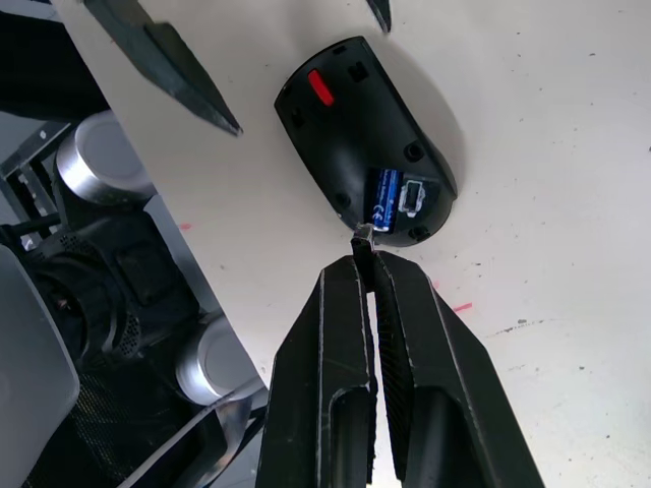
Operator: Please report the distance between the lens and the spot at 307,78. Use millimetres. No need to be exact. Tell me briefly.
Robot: The spot at 307,78 sits about 191 mm away.
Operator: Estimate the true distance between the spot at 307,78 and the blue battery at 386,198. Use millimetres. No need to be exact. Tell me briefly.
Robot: I get 69 mm.
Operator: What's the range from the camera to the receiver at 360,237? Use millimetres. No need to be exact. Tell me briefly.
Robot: Its depth is about 97 mm.
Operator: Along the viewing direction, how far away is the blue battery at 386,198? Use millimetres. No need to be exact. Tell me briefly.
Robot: Approximately 193 mm.
